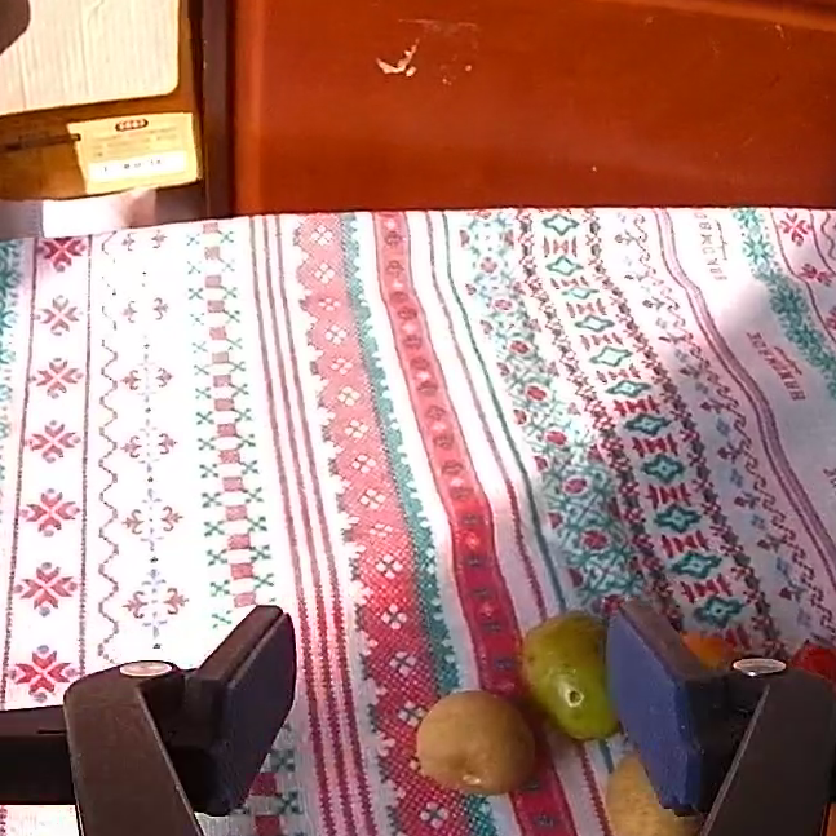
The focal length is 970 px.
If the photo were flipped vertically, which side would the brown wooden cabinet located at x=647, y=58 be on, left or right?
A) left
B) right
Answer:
B) right
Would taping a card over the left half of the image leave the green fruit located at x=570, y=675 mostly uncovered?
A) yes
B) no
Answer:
A) yes
